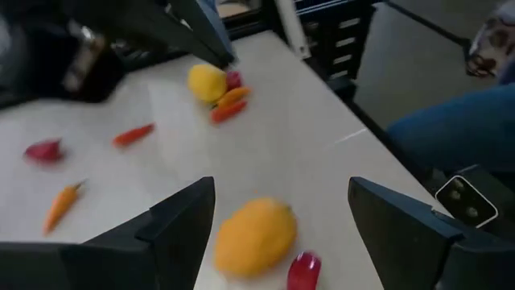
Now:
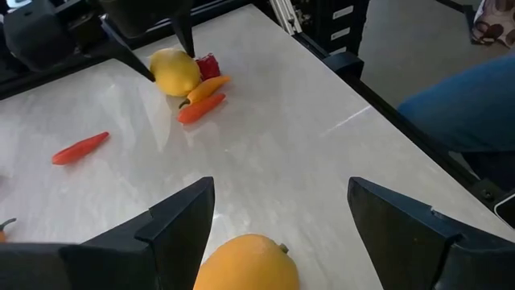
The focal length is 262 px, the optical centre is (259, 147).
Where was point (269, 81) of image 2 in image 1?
[281, 95]
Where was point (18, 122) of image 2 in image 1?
[78, 109]
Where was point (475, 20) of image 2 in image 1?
[470, 53]
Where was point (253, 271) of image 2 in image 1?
[267, 216]
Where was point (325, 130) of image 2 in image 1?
[321, 136]
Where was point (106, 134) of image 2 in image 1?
[153, 125]
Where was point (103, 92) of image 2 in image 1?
[147, 92]
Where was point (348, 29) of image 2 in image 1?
[348, 56]
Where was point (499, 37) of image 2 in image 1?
[492, 70]
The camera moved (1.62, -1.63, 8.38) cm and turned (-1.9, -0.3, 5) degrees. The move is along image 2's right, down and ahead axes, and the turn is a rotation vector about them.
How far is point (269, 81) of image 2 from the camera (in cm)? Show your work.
Same point in image 1: (281, 95)
Lens distortion: small
Without the rotation = (281, 95) rotated by (1.9, 0.3, -5) degrees = (278, 84)
Parallax in x = 278 - 269 = 9 px, too small to triangulate
Estimated depth ≈ 30.7 cm
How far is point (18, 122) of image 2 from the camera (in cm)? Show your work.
Same point in image 1: (78, 109)
Lens distortion: small
Without the rotation = (78, 109) rotated by (1.9, 0.3, -5) degrees = (76, 116)
Parallax in x = 76 - 18 = 58 px
Pixels from centre = 76 - 259 = -183 px
Depth = (focal length · move right - pixels from centre · move ahead) / parallax = (262 · 1.62 - (-183) · 8.38) / 58 = (424.44 - (-1533.54)) / 58 = 1957.98 / 58 = 33.8 cm
